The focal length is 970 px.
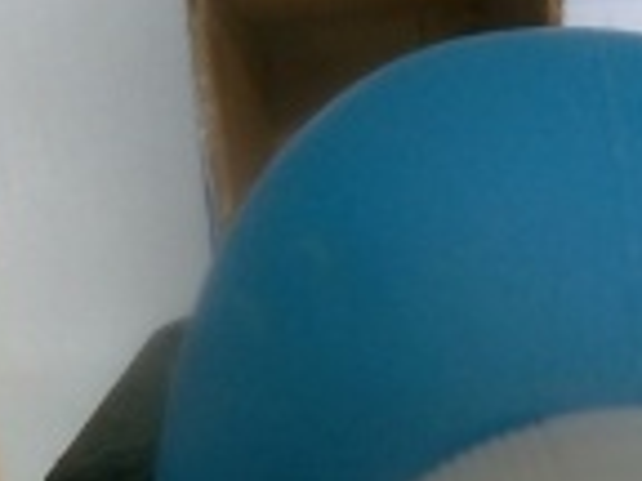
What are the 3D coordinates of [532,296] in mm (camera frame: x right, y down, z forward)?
(18, 5, 79)

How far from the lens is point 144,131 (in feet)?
1.46

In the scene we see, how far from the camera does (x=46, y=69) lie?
44.7 cm

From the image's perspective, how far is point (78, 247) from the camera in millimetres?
452

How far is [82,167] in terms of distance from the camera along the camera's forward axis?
0.45 m

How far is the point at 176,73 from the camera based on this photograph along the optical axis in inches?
17.47

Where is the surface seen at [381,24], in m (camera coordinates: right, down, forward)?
(0.027, -0.092, 0.423)

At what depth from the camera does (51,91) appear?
1.468 ft

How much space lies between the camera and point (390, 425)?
78mm

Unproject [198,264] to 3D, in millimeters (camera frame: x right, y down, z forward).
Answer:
(-55, 12, 450)

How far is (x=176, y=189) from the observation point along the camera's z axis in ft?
1.47

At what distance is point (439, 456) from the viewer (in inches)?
2.98

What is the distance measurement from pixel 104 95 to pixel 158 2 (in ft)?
0.16

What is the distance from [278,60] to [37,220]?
0.13 metres
